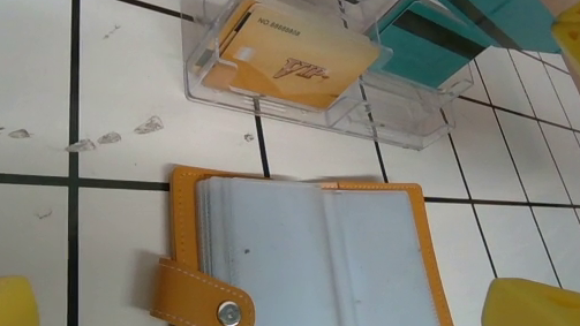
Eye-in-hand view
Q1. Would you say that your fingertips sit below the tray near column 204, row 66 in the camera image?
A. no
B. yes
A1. B

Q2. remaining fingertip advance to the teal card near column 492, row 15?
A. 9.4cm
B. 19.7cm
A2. B

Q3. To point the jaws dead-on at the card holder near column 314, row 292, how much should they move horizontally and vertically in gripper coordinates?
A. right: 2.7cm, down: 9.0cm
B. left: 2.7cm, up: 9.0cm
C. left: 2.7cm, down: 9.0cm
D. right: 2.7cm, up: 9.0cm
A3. A

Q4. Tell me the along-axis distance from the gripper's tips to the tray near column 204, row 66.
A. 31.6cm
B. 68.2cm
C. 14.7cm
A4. C

